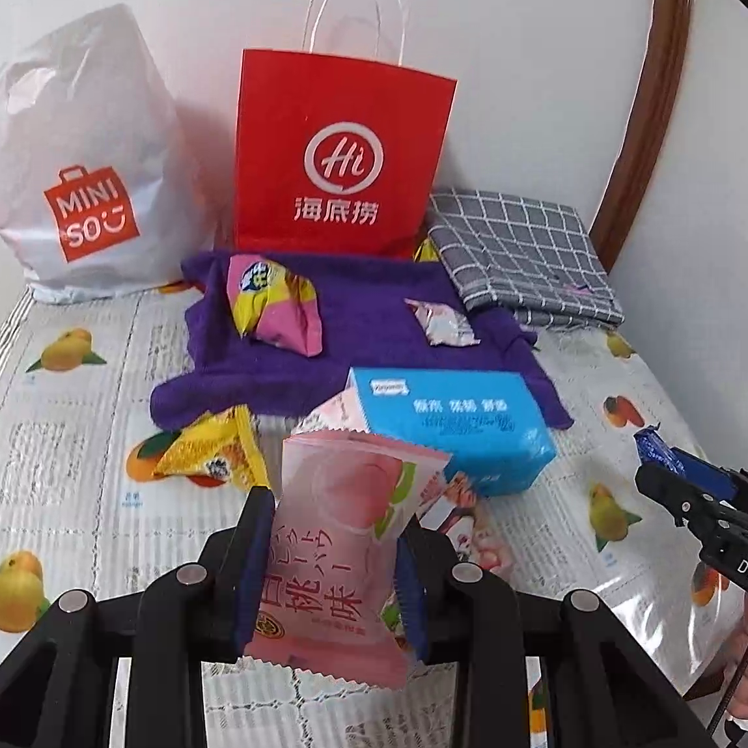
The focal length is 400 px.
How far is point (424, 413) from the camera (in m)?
0.27
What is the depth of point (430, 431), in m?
0.26
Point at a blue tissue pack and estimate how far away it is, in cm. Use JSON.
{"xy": [455, 426], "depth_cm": 26.2}
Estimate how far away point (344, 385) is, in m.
0.31
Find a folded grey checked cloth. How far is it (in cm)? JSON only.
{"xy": [523, 257], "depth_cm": 49.2}
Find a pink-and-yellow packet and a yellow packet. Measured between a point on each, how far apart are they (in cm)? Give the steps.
Pink-and-yellow packet: pixel (279, 306), depth ≈ 34.6 cm
Yellow packet: pixel (217, 456), depth ≈ 24.4 cm
Difference across the image ≈ 12.0 cm
Depth difference = 34.6 - 24.4 = 10.2 cm
Straight-line distance = √(difference across the image² + depth difference²) = √(12.0² + 10.2²) = 15.7 cm
